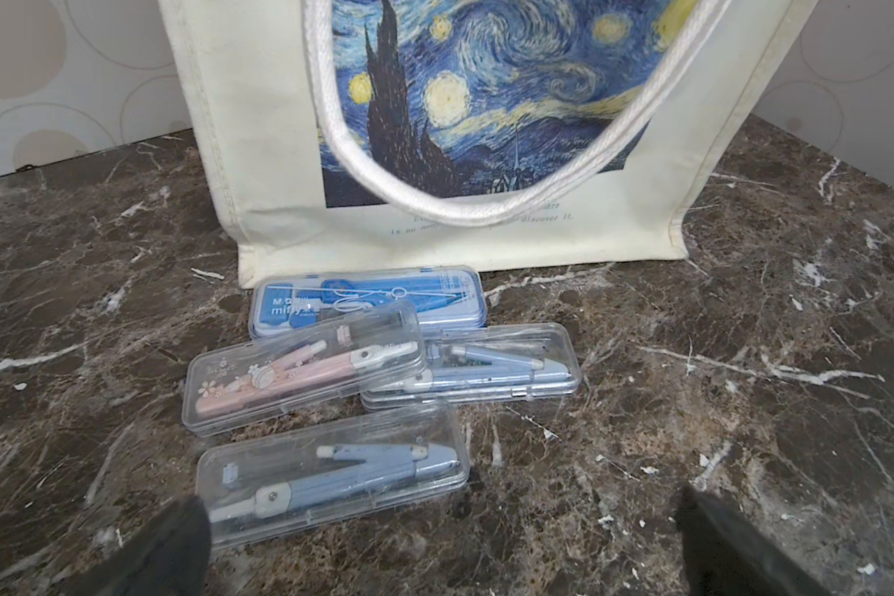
(1) If you faced the camera, which of your ears, right or left, would be nearer to the labelled case at pixel <292, 481>?
Solution: Right
(2) Moving sideways at a steady speed, the labelled case at pixel <292, 481> would exit the picture slowest by heading which way, right or left?
Solution: Right
